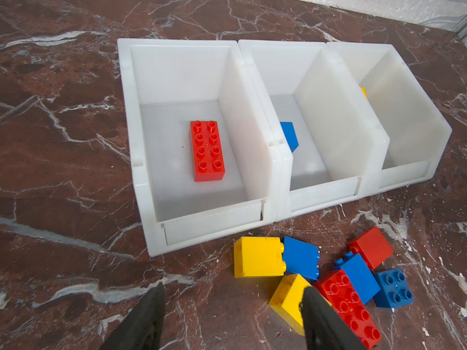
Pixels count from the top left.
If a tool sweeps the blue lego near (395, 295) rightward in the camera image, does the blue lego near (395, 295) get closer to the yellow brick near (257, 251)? no
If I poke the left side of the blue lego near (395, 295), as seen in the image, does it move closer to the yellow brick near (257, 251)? no
